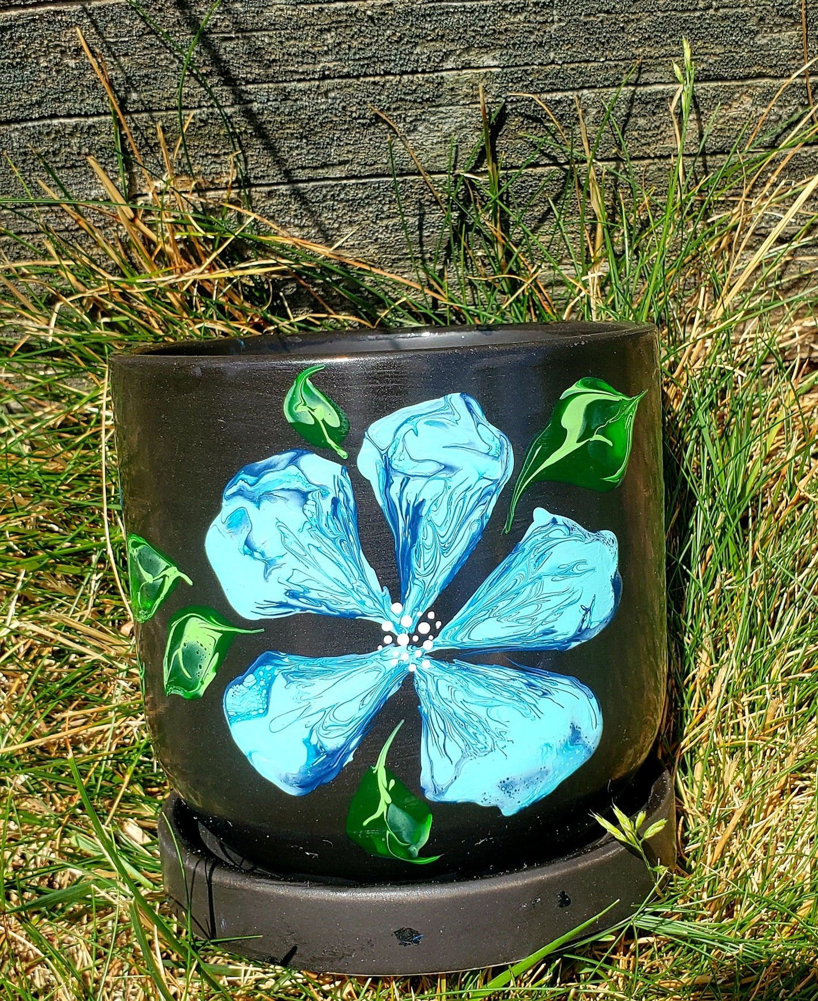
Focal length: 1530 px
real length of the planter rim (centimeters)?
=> Around 15 centimeters, longest side.
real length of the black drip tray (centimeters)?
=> Around 11 centimeters, longest side.
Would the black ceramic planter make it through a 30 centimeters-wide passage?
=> yes
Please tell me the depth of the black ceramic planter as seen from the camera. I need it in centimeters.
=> Estimated at 33 centimeters.
